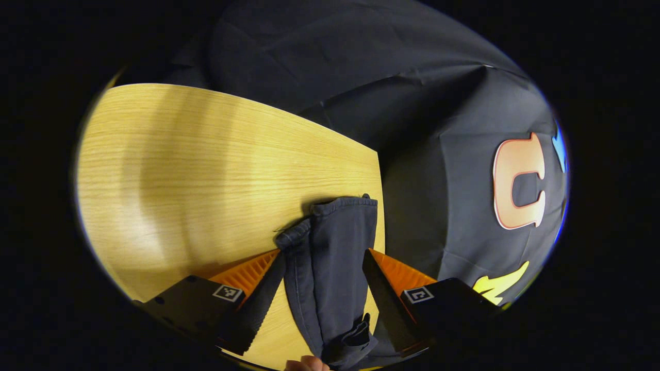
Operator: Distance from point (268,74) to point (421,287) in cm? Roughly is fine.
Robot: Approx. 84cm
Operator: Which is closest to the camera between point (443,140) and point (421,287)?
Robot: Point (421,287)
Operator: For this image, determine the depth of point (253,264). Give it in cm. Roughly is fine.
Robot: Approx. 10cm
Operator: Point (455,186) — depth in cm? Roughly is fine.
Robot: Approx. 31cm
Operator: How far from the camera would you say point (268,74) is in cm? Roughly is fine.
Robot: Approx. 53cm
Operator: Now find how far point (253,264) is from point (443,140). Give it in cm. Roughly is fine.
Robot: Approx. 44cm
Operator: How much distance lies between point (445,171) and point (441,178), point to point in cm? Roughly is fine.
Robot: Approx. 2cm
Operator: How far away from the viewer does point (441,178) sit in cm? Roughly is fine.
Robot: Approx. 33cm
